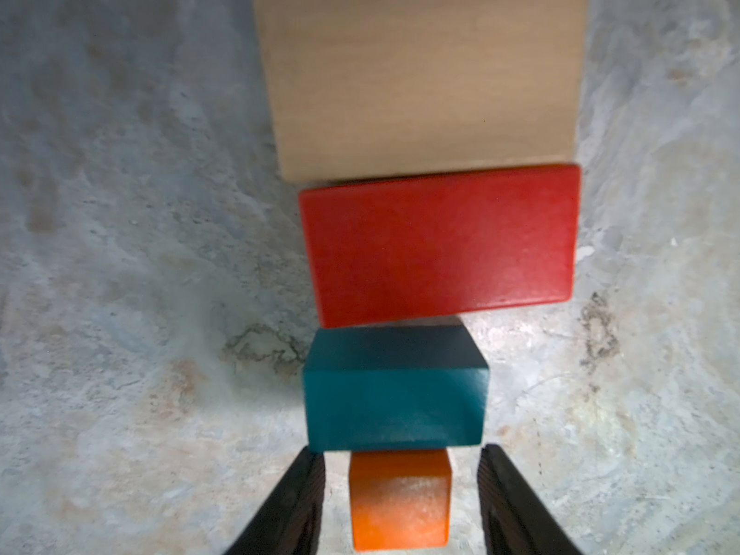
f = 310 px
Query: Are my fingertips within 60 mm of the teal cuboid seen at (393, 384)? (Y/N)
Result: Y
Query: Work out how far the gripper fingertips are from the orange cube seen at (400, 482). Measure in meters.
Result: 0.010 m
